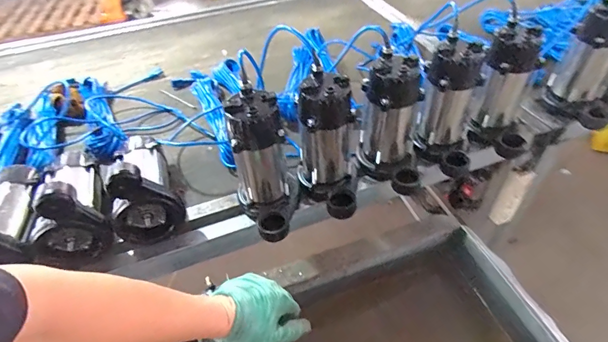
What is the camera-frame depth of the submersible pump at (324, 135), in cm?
66.9
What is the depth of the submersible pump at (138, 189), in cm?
71.3
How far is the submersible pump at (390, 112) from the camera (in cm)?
70.0
